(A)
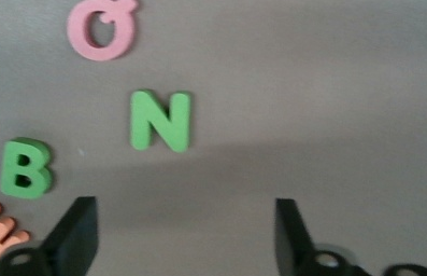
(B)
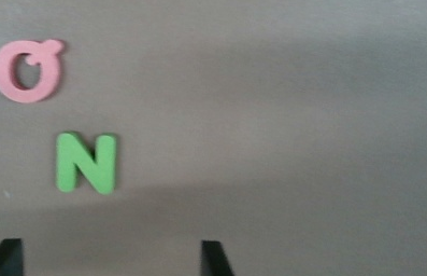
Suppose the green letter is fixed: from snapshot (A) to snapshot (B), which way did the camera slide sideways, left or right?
right
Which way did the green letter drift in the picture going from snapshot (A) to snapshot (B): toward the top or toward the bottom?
toward the bottom
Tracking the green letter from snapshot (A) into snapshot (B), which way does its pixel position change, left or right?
left
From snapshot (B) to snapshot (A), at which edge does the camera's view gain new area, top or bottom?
bottom
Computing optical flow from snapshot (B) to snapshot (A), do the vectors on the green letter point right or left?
right
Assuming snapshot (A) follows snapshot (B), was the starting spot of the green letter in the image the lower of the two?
yes
